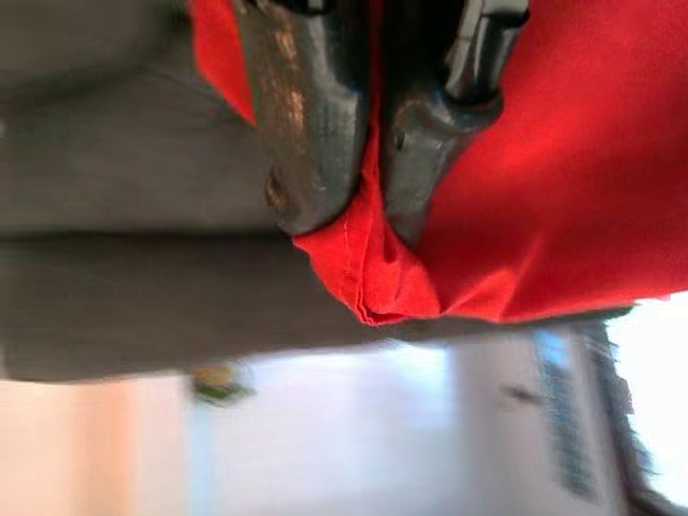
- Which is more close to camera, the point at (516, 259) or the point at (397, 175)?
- The point at (397, 175)
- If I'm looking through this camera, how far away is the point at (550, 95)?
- Around 93mm
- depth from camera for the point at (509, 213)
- Around 107mm
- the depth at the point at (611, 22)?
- Around 84mm
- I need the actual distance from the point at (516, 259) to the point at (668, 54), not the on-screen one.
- Around 54mm
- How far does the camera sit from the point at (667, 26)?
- Around 89mm
